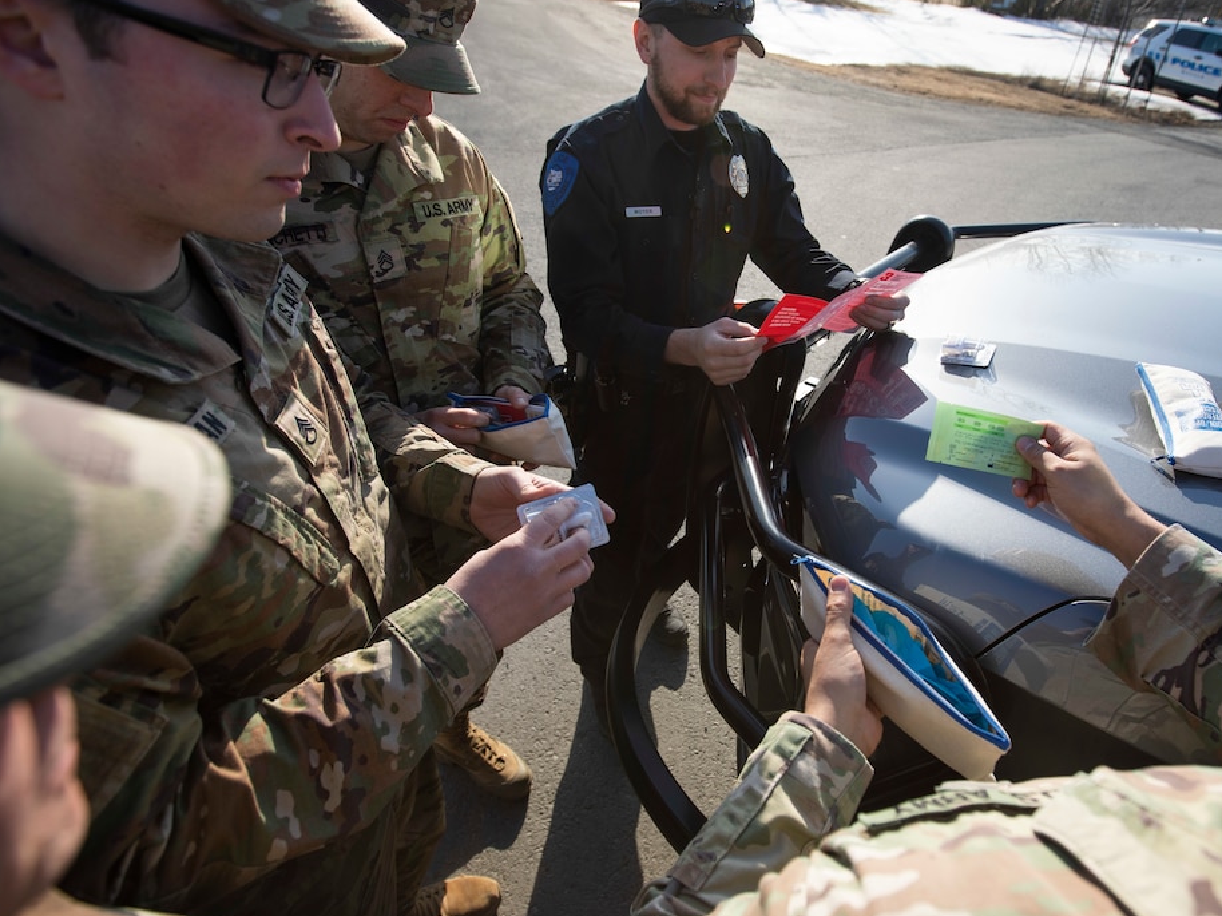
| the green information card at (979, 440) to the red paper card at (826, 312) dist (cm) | 27.8 |
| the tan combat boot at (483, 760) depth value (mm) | 1459 |
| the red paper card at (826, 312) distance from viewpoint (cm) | 125.0 |
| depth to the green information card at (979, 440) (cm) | 109.7 |
